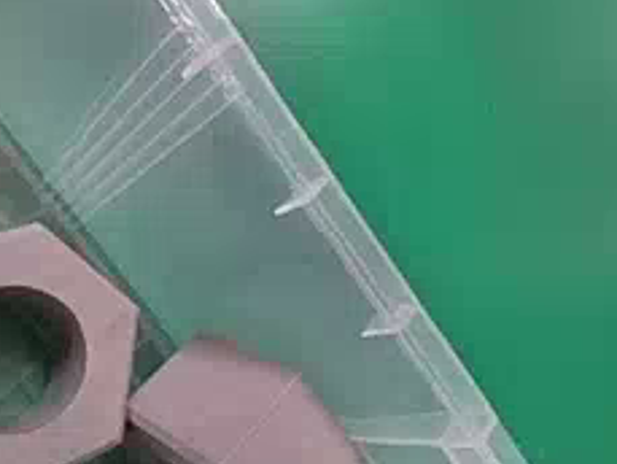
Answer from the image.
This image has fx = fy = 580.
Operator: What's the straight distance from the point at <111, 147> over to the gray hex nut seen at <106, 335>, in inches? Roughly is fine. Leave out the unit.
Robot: 3
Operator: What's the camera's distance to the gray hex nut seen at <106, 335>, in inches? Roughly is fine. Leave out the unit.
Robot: 8
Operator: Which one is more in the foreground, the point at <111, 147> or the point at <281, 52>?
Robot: point at <111, 147>
